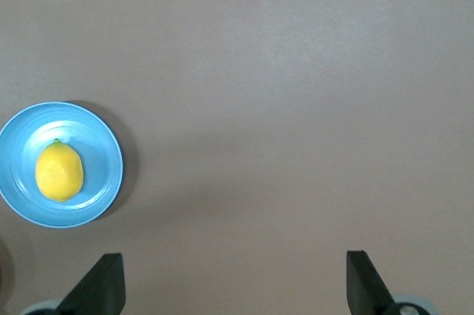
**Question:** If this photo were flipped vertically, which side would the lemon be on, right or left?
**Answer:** Left

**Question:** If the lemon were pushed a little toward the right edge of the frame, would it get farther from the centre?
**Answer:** No

